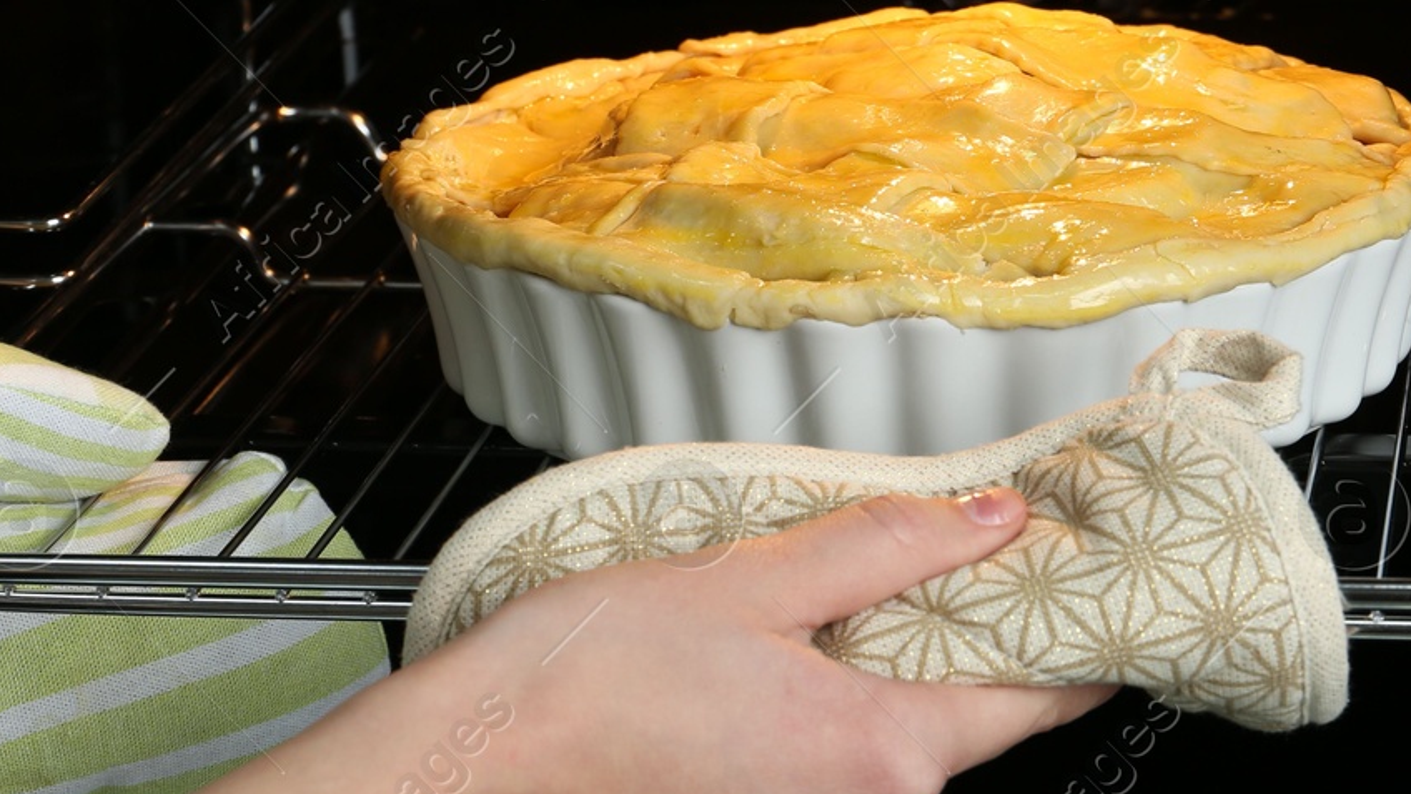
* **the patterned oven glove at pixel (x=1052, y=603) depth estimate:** 0.911 meters
